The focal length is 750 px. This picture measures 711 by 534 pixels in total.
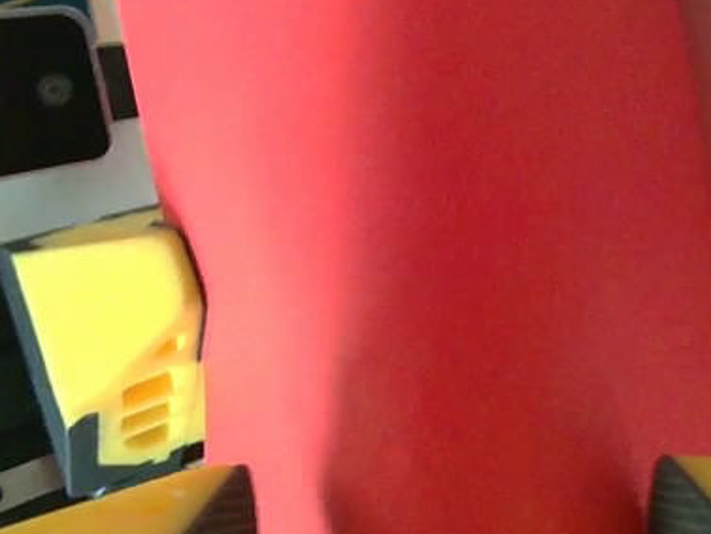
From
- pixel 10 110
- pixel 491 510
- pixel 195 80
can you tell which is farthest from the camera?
pixel 10 110

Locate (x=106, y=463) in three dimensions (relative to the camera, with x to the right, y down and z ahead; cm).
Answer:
(-5.1, 4.0, 16.3)

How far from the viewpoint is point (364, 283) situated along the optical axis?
9.6 cm

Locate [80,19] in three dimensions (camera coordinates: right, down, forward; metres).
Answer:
(-0.075, -0.068, 0.208)

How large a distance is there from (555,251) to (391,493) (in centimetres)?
3.7

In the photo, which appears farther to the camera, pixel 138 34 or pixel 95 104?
pixel 95 104

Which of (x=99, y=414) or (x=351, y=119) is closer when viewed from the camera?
(x=351, y=119)

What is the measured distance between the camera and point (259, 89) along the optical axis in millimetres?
106

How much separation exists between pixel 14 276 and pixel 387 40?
0.315 ft

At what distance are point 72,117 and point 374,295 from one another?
0.475 ft

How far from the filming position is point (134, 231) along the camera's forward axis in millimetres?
148

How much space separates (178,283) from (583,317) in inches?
2.87

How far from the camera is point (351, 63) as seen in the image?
0.094 m

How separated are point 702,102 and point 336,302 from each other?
0.087 metres

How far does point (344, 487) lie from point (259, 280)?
33 mm

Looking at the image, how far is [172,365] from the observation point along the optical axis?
14.6 cm

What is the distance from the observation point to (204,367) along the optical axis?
5.62 inches

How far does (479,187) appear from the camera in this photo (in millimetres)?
93

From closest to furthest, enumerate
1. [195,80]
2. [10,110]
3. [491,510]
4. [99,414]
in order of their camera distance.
1. [491,510]
2. [195,80]
3. [99,414]
4. [10,110]

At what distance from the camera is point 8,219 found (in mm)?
204

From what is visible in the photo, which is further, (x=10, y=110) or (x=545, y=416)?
(x=10, y=110)

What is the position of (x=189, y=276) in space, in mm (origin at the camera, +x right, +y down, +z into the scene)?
(-29, 1, 137)

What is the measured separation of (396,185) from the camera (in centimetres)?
9.3
